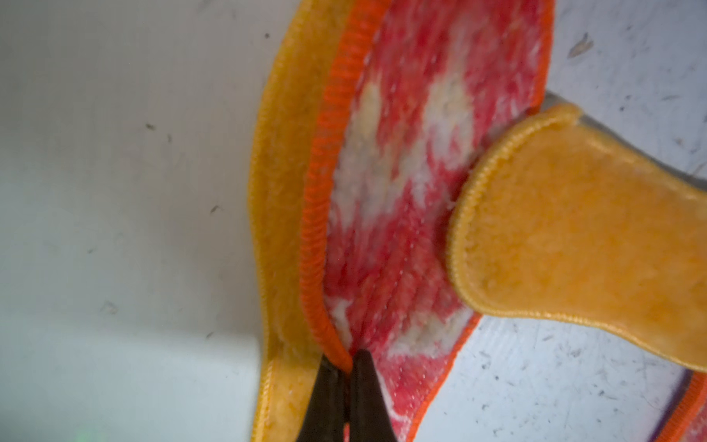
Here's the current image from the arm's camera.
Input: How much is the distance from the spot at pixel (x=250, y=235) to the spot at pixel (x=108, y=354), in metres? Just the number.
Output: 0.070
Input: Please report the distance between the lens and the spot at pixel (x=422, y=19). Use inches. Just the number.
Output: 2.7
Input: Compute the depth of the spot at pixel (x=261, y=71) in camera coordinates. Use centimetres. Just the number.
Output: 7.3
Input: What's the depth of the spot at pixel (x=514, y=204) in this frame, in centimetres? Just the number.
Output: 9.1
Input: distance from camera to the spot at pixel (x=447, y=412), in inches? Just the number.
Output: 5.3
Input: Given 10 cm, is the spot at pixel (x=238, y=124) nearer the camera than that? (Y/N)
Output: Y
